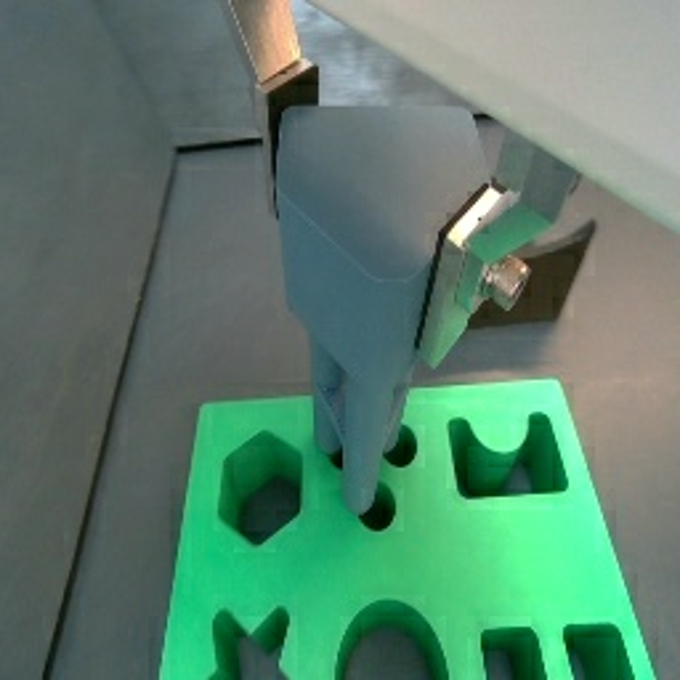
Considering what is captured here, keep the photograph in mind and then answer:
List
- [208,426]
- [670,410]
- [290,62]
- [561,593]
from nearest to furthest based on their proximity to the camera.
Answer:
[290,62], [561,593], [208,426], [670,410]

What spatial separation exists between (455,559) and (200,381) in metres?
0.219

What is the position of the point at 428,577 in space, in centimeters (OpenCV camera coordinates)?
(4.9, 8.9, 21.0)

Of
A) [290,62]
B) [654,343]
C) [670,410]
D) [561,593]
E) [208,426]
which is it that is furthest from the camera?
[654,343]

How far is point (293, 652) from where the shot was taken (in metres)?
0.199

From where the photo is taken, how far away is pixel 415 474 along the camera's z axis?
0.236m

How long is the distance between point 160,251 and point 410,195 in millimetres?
341

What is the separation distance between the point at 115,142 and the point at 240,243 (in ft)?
0.449

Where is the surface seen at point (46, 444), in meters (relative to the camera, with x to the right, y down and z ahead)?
(-0.189, 0.051, 0.273)

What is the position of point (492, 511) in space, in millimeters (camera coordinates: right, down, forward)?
(87, 68, 223)

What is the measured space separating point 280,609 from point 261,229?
11.13 inches

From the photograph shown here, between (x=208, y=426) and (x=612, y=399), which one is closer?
(x=208, y=426)

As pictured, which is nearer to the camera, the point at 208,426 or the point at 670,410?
the point at 208,426

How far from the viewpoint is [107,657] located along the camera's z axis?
247 millimetres

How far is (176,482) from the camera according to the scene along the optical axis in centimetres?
29.7

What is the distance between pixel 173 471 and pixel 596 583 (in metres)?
0.265

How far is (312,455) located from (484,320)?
0.176 meters

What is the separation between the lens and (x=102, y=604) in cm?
26.1

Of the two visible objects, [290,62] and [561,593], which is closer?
[290,62]

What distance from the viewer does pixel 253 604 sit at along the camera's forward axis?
0.210 metres

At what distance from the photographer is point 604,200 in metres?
0.404

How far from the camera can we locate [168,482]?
29.8 centimetres

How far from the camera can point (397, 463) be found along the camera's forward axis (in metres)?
0.275
